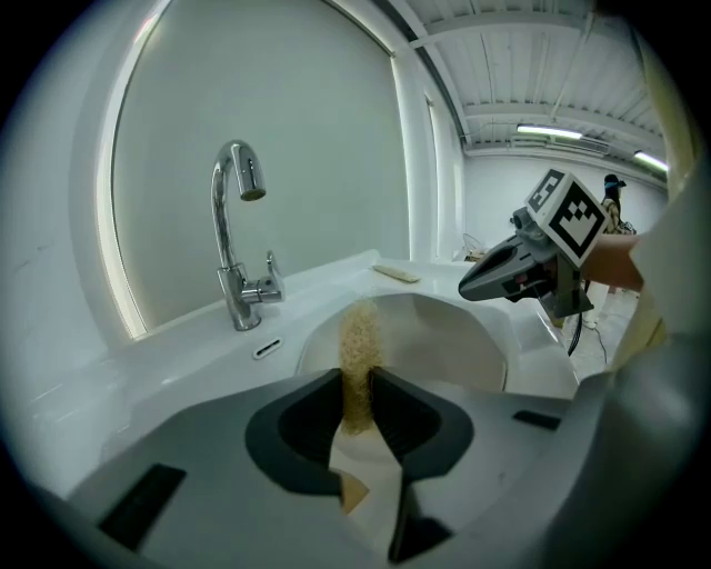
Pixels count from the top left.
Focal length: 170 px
Q1. the depth at the spot at pixel 439,295? Measure in centimetres.
A1. Roughly 35.3 cm

Q2. Can you tell if the spot at pixel 358,145 is more than 30 cm away from the camera? (Y/N)
A2. Y

Q3. How far does the camera sit from the spot at pixel 280,168? Measure in centimetres.
A3. Roughly 42.1 cm

Q4. Quick one: the spot at pixel 449,236 or the spot at pixel 501,271, which is farther out from the camera?
A4. The spot at pixel 449,236

Q5. Taking depth into account, what's the distance between the spot at pixel 449,236 and the spot at pixel 439,295? Measure in centimetres.
A5. Roughly 208.7 cm

Q6. How far is the spot at pixel 239,253 from me, looking through this camera? Measure in centimetres.
A6. Roughly 38.1 cm

Q7. Using depth, how far is the spot at pixel 501,271 from the spot at pixel 280,168? Measure in centimetres.
A7. Roughly 57.9 cm

Q8. Give the depth of the spot at pixel 287,315 relative to the camera. Measure in centimetres.
A8. Roughly 29.5 cm

